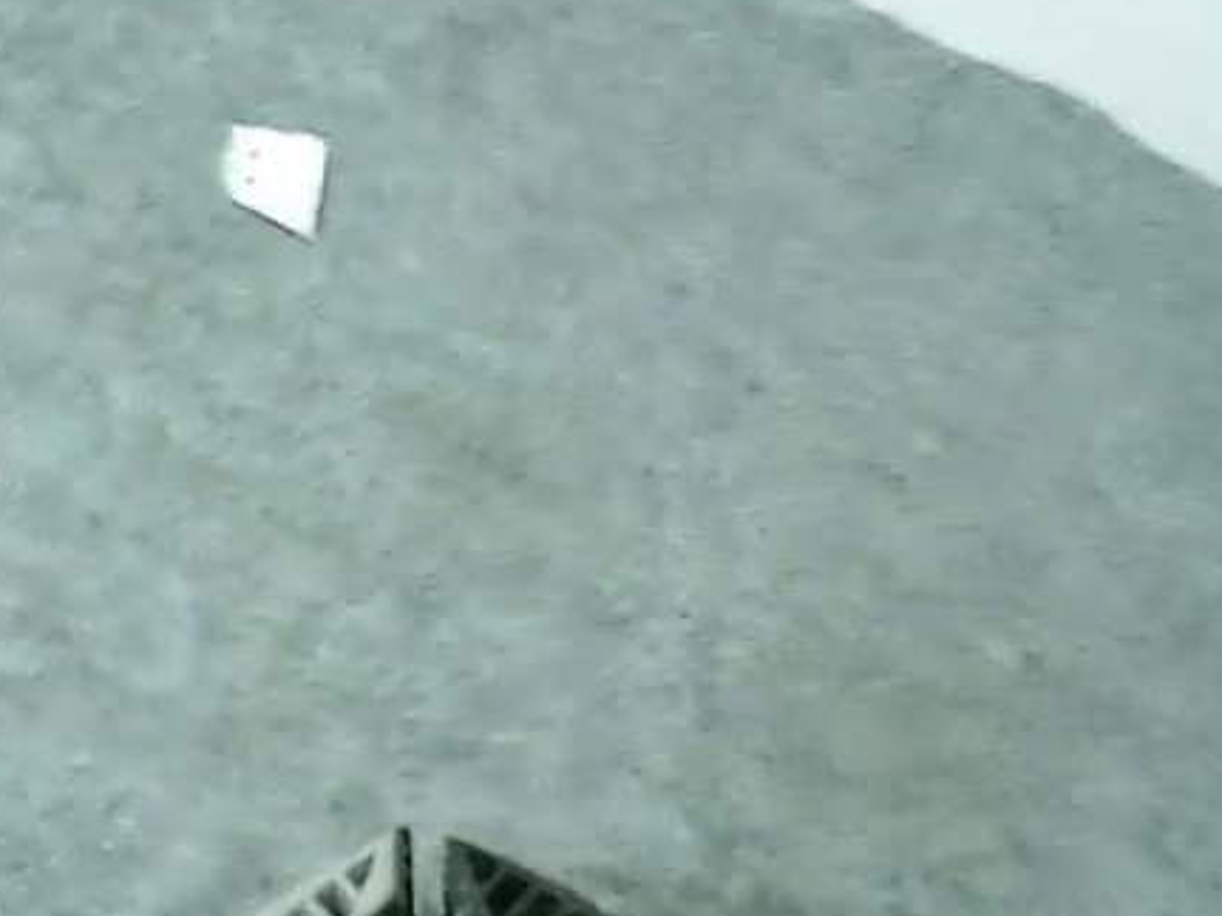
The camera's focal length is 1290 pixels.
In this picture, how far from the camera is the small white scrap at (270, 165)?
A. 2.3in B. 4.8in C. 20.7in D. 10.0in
D. 10.0in
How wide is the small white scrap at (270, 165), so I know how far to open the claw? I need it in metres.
0.019m
